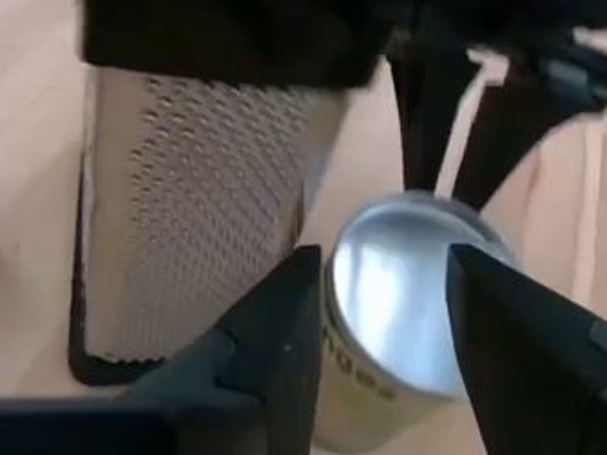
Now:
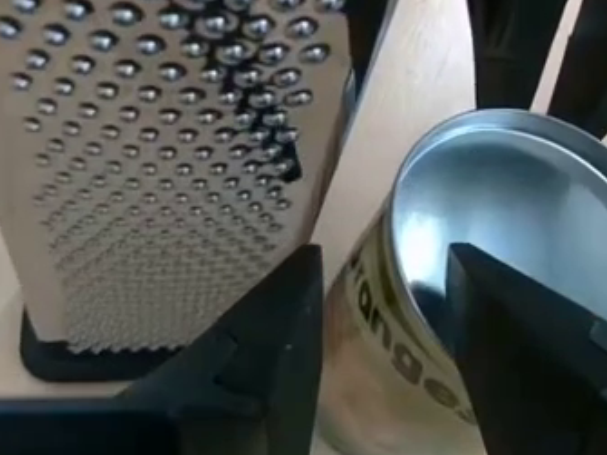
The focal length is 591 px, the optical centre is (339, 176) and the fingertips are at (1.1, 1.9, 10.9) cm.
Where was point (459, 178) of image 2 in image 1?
[380, 240]
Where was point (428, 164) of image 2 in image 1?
[360, 228]
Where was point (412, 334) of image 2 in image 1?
[346, 343]
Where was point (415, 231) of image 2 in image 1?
[352, 275]
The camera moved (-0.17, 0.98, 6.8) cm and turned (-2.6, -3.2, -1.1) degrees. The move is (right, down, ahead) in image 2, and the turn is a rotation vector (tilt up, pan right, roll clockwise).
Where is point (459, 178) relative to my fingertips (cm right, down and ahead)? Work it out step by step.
Same point in image 1: (380, 240)
Lens distortion: small
Corrected for the turn = (380, 240) rotated by (2.6, 3.2, 1.1) degrees = (412, 214)
Shift in x = 412 - 459 = -47 px
Pixels from centre = 412 - 339 = 73 px
Depth = (focal length * move right - pixels from centre * move ahead) / shift = (591 * (-0.17) - 73 * 6.8) / (-47) = (-100.47 - 496.4) / (-47) = -596.87 / (-47) = 12.7 cm
Right of the camera = (x - centre x) * depth / focal length = (459 - 339) * 12.7 / 591 = 2.6 cm
Down from the camera = (y - centre y) * depth / focal length = (178 - 176) * 12.7 / 591 = 0.0 cm
From the fingertips = (right, down, depth) - fingertips = (2.6, 0.0, 12.7) - (1.1, 1.9, 10.9) = (1.5, -1.9, 1.8) cm
Between the fingers? no
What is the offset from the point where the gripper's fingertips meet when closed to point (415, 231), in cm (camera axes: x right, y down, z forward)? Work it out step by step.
Same point in image 1: (352, 275)
Lens distortion: small
Corrected for the turn = (352, 275) rotated by (2.6, 3.2, 1.1) degrees = (383, 248)
Shift in x = 383 - 415 = -32 px
Pixels from centre = 383 - 339 = 44 px
Depth = (focal length * move right - pixels from centre * move ahead) / shift = (591 * (-0.17) - 44 * 6.8) / (-32) = (-100.47 - 299.2) / (-32) = -399.67 / (-32) = 12.5 cm
Right of the camera = (x - centre x) * depth / focal length = (415 - 339) * 12.5 / 591 = 1.6 cm
Down from the camera = (y - centre y) * depth / focal length = (231 - 176) * 12.5 / 591 = 1.2 cm
From the fingertips = (right, down, depth) - fingertips = (1.6, 1.2, 12.5) - (1.1, 1.9, 10.9) = (0.5, -0.7, 1.6) cm
Between the fingers? no
